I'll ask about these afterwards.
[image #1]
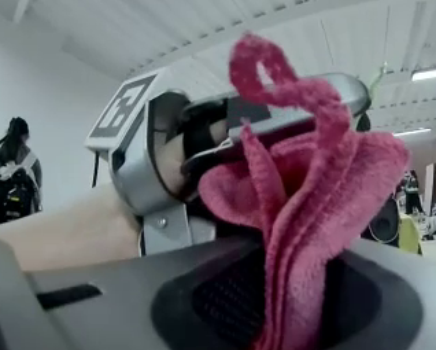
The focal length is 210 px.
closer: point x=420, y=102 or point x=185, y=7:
Point x=185, y=7
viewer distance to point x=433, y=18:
1.0 m
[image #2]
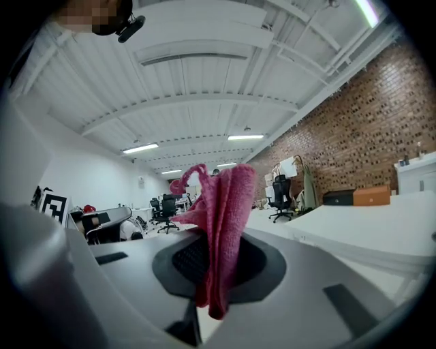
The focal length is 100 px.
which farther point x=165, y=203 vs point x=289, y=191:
Point x=165, y=203
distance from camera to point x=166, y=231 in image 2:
2.7 m
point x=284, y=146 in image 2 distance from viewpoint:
3.0 m
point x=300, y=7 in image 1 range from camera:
1.5 m
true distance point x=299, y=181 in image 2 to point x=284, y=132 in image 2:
1.6 m
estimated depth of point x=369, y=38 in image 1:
1.6 m
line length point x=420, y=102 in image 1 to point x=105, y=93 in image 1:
6.0 m
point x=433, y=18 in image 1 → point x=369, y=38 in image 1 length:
0.8 m
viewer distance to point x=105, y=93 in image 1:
2.9 m
